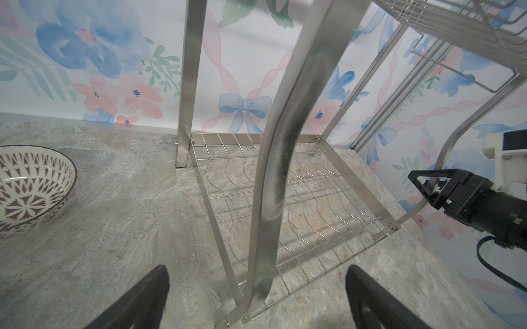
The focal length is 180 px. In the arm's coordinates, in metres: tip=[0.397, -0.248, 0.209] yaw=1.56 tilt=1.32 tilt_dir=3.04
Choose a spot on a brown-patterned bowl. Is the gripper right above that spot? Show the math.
Brown-patterned bowl: at (42, 200)
Where the gripper would land: below the picture
Gap right in the picture ~ -0.232 m
Gap up in the picture ~ 0.118 m
Picture right, in the arm's axes = (cos(yaw), sin(yaw)) = (cos(1.56), sin(1.56)) = (0.011, 1.000)
Picture up, in the arm's axes = (-sin(yaw), cos(yaw)) = (-1.000, 0.011)
Move = gap right * picture right + gap up * picture up = -0.232 * (0.011, 1.000) + 0.118 * (-1.000, 0.011) = (-0.121, -0.231) m
Target = tip + move = (0.397, -0.248) + (-0.121, -0.231) = (0.276, -0.479) m
Distance to move = sqrt((-0.121)**2 + (-0.231)**2) = 0.261 m
Lined up (within 0.02 m)? 0.261 >= 0.02, so no
